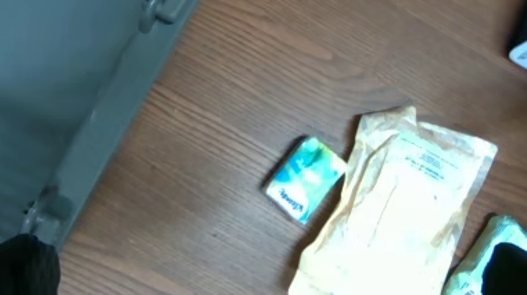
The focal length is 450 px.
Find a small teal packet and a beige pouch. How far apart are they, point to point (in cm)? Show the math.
Small teal packet: pixel (311, 171), depth ≈ 44.0 cm
Beige pouch: pixel (376, 261), depth ≈ 43.6 cm
Offset across the image ≈ 10.8 cm
Depth offset = 44.0 - 43.6 = 0.4 cm
Distance = √(offset across the image² + depth offset²) = √(10.8² + 0.4²) = 10.8 cm
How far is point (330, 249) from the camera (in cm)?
43.4
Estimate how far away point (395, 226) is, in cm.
43.8
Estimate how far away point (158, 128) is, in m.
0.454
